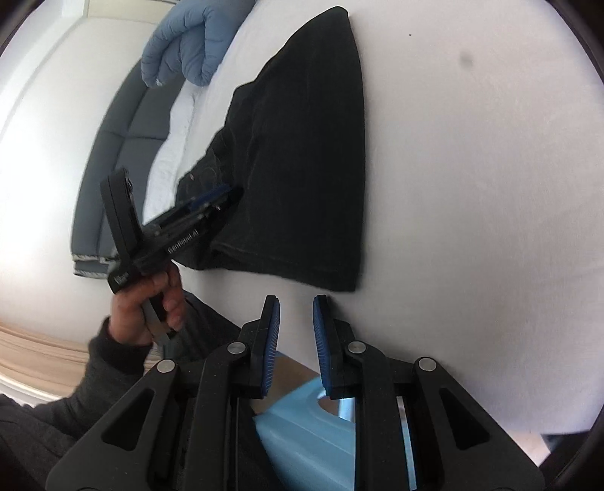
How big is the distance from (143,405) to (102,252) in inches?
70.15

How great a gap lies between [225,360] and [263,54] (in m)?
0.408

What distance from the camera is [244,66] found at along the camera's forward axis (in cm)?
35.5

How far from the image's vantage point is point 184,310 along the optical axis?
214 millimetres

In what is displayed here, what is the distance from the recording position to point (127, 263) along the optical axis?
0.152m

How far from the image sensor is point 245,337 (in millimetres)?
88

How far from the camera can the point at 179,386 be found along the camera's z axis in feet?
0.201

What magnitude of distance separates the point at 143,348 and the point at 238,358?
210 mm

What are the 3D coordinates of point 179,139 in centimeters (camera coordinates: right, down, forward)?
(-66.5, -60.2, 110.3)

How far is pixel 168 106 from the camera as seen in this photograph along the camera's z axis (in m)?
1.368

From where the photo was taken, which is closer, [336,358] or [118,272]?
[336,358]

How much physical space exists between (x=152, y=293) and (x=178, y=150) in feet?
3.864

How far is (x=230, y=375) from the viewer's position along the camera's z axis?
0.066 metres

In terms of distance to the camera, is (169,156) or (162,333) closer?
(162,333)

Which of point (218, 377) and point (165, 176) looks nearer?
point (218, 377)

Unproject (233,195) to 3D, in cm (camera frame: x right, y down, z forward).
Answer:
(-5.4, -4.4, 19.4)

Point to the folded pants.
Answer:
(302, 170)

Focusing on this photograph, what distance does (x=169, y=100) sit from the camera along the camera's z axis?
135.5 centimetres
